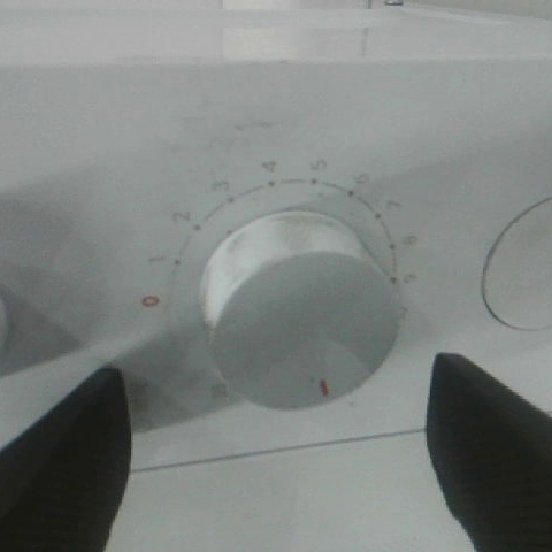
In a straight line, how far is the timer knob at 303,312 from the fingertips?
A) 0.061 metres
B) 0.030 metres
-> B
